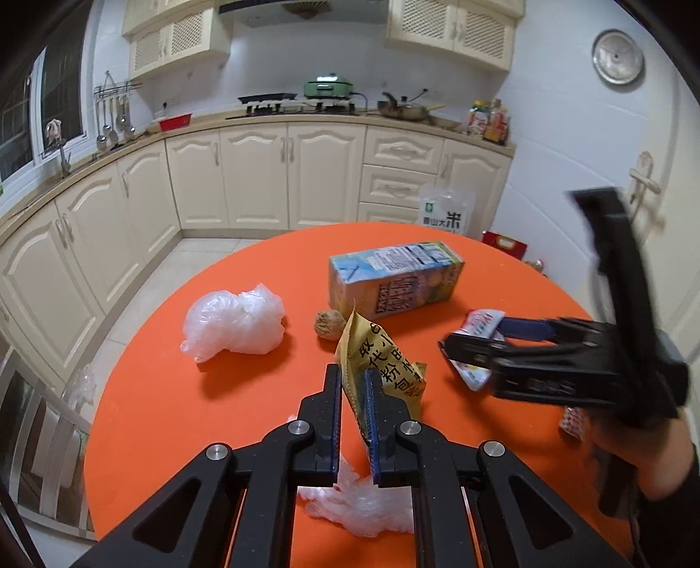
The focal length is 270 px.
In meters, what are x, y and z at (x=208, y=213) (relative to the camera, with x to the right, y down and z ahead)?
(-1.005, -0.610, 1.686)

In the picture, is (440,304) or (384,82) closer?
(440,304)

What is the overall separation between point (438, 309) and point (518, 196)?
4.493ft

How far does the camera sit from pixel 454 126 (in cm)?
144.0

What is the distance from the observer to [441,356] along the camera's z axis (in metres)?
0.232

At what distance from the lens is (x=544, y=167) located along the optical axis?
0.977m

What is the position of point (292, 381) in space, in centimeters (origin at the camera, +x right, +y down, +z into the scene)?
(-4.6, 6.2, 20.4)

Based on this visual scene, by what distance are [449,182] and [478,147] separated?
0.279 m

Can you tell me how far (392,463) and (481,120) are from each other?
5.689ft

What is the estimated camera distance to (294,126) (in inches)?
51.89

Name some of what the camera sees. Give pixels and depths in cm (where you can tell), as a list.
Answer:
- crumpled clear plastic bag (233, 323)
- yellow snack bag (380, 358): 13.8 cm
- carton (393, 279): 23.4 cm
- orange table (175, 402): 17.5 cm
- small brown ball (327, 324): 22.3 cm
- red-and-white packet (573, 422): 16.6 cm

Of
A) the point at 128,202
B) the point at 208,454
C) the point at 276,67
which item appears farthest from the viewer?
the point at 276,67

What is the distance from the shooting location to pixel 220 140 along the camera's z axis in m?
1.353

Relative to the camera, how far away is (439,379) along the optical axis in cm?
21.5

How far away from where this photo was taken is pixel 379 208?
1.609m

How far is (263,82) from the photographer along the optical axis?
59.65 inches

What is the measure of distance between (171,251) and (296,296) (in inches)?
72.96
